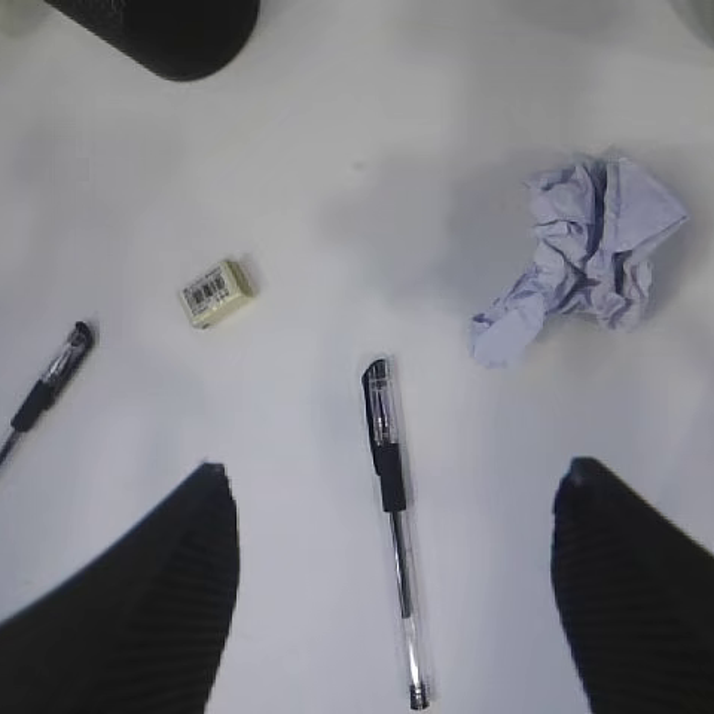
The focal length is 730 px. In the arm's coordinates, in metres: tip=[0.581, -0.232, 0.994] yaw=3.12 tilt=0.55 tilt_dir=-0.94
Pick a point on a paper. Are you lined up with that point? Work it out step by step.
Paper: pixel (604, 214)
Where the gripper would land: (548, 387)
Offset right in the image ≈ 0.026 m
Offset up in the image ≈ 0.069 m
Image right, in the arm's axes = (cos(yaw), sin(yaw)) = (cos(3.12), sin(3.12)) = (-1.000, 0.022)
Image up, in the arm's axes = (-sin(yaw), cos(yaw)) = (-0.022, -1.000)
Move = offset right × image right + offset up × image up = 0.026 × (-1.000, 0.022) + 0.069 × (-0.022, -1.000) = (-0.028, -0.068) m
Target = tip + move = (0.581, -0.232) + (-0.028, -0.068) = (0.553, -0.300) m
Distance to move = √((-0.028)² + (-0.068)²) = 0.074 m
Lined up (within 0.02 m)? 0.074 ≥ 0.02, so no
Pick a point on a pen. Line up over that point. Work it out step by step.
Pen: pixel (55, 378)
Where the gripper would land: (548, 387)
Offset right in the image ≈ -0.259 m
Offset up in the image ≈ -0.001 m
Image right, in the arm's axes = (cos(yaw), sin(yaw)) = (cos(3.12), sin(3.12)) = (-1.000, 0.022)
Image up, in the arm's axes = (-sin(yaw), cos(yaw)) = (-0.022, -1.000)
Move = offset right × image right + offset up × image up = -0.259 × (-1.000, 0.022) + (-0.001) × (-0.022, -1.000) = (0.259, -0.005) m
Target = tip + move = (0.581, -0.232) + (0.259, -0.005) = (0.840, -0.237) m
Distance to move = √(0.259² + (-0.005)²) = 0.259 m
Lined up before the move (within 0.02 m)? 0.259 ≥ 0.02, so no
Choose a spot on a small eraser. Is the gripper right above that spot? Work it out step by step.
Small eraser: pixel (220, 290)
Where the gripper would land: (548, 387)
Offset right in the image ≈ -0.159 m
Offset up in the image ≈ 0.045 m
Image right, in the arm's axes = (cos(yaw), sin(yaw)) = (cos(3.12), sin(3.12)) = (-1.000, 0.022)
Image up, in the arm's axes = (-sin(yaw), cos(yaw)) = (-0.022, -1.000)
Move = offset right × image right + offset up × image up = -0.159 × (-1.000, 0.022) + 0.045 × (-0.022, -1.000) = (0.158, -0.048) m
Target = tip + move = (0.581, -0.232) + (0.158, -0.048) = (0.739, -0.280) m
Distance to move = √(0.158² + (-0.048)²) = 0.165 m
Lined up (within 0.02 m)? 0.165 ≥ 0.02, so no
